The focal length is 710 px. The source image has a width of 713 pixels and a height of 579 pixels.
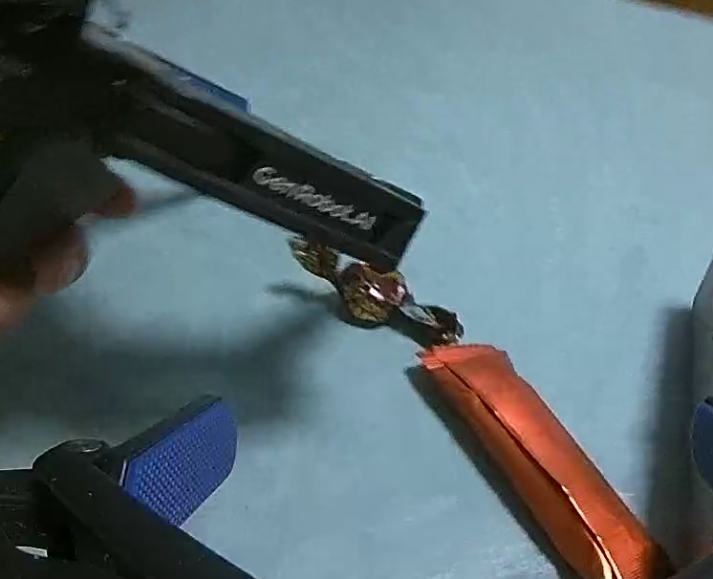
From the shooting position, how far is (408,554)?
0.649ft

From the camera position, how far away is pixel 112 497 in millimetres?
81

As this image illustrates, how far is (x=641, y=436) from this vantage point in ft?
0.752

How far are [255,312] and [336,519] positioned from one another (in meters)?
0.095

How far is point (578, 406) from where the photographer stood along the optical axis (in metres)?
0.240

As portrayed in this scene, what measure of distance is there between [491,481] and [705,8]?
1.246 metres

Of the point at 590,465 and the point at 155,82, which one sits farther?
the point at 590,465

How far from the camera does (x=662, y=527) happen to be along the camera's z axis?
200 millimetres

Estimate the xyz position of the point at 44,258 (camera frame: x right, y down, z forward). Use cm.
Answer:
(-8.4, -0.7, 17.9)

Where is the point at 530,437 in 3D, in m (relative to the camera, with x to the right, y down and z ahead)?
(0.052, 0.046, 0.210)

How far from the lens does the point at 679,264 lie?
303mm

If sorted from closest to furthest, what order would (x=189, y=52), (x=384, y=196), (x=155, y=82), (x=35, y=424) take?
(x=155, y=82), (x=384, y=196), (x=35, y=424), (x=189, y=52)

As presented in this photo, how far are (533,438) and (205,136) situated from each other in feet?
0.428

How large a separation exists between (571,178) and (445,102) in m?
0.099

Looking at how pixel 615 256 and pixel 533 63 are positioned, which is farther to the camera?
pixel 533 63

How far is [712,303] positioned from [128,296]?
8.82 inches

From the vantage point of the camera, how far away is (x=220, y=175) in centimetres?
15.9

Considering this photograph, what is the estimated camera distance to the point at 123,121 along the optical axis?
147 millimetres

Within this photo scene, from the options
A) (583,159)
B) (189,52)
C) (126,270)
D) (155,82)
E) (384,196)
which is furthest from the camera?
(189,52)

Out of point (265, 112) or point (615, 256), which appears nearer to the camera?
point (615, 256)

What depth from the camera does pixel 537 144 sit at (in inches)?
14.93

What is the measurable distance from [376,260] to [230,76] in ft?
0.943

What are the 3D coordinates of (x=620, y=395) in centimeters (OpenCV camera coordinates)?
(9.4, 3.9, 24.4)
